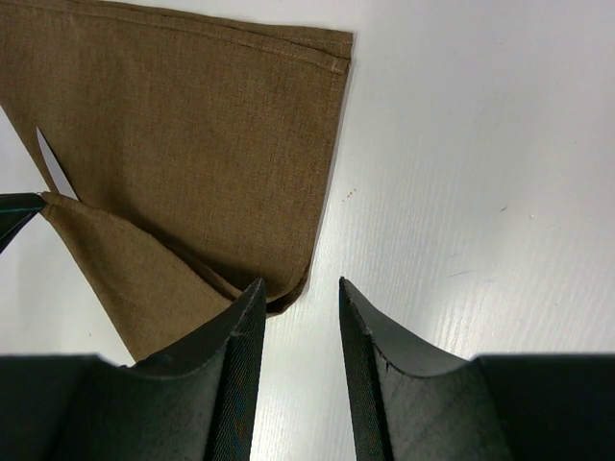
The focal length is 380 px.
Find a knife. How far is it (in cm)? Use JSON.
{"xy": [61, 181], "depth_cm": 38.3}
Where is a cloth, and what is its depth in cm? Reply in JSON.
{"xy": [188, 125], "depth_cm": 31.5}
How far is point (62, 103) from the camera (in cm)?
36.2
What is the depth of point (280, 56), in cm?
27.3
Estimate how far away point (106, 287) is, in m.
0.380
